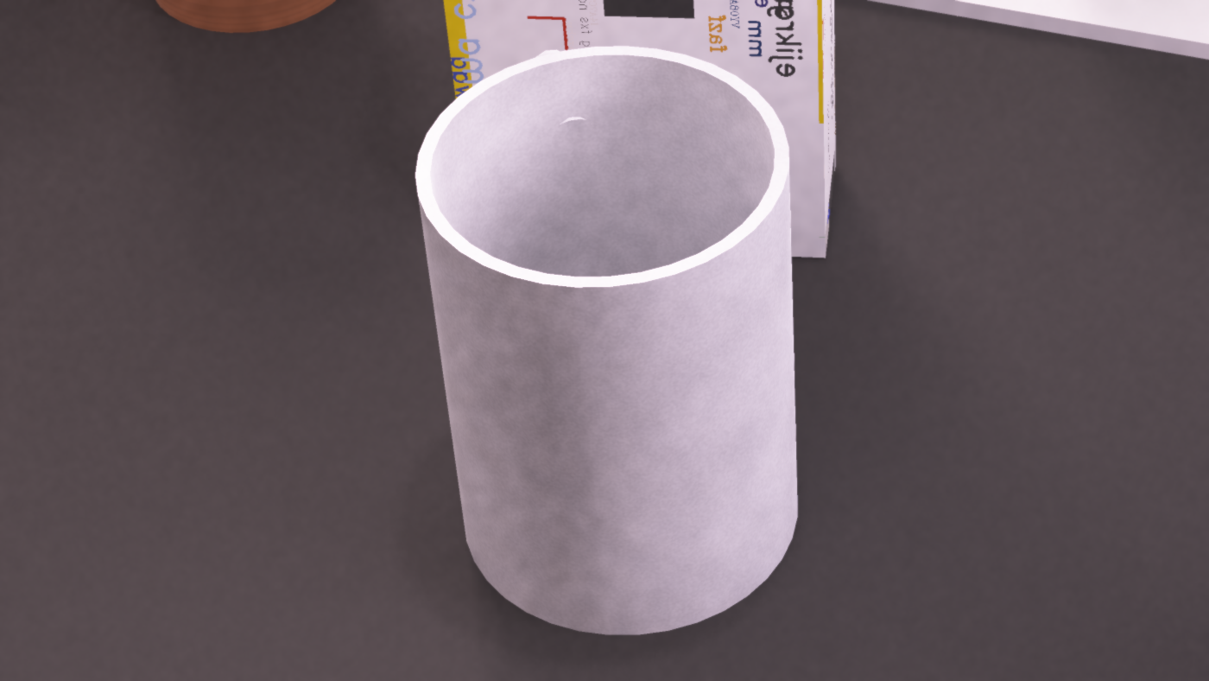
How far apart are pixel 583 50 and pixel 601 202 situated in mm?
42

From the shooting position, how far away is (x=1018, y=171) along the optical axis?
75.4 cm

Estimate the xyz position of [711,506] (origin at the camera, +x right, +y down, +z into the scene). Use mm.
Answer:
(23, 36, 626)

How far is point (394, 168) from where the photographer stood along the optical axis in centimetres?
77.1

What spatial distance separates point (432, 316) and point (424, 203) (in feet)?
0.436

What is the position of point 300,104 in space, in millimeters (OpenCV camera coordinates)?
(-84, -65, 794)

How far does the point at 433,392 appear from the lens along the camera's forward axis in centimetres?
70.8

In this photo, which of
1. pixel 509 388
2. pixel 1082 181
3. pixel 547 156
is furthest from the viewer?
pixel 1082 181

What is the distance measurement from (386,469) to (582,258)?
0.071 metres

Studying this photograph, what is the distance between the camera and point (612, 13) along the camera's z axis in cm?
68.8

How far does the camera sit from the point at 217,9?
81.3 centimetres

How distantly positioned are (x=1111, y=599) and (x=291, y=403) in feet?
0.671

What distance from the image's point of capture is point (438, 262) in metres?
0.599

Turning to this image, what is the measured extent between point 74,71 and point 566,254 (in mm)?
209

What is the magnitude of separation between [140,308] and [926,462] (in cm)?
20.5

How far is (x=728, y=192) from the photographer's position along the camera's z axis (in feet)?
2.105

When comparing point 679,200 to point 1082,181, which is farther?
point 1082,181

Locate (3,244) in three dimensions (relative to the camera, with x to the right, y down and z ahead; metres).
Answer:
(-0.158, -0.025, 0.759)

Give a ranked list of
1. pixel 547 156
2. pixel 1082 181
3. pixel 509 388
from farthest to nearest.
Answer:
pixel 1082 181 > pixel 547 156 > pixel 509 388

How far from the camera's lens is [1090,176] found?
0.751 metres

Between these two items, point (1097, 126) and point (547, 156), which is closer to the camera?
point (547, 156)

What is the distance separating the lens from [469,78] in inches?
27.86
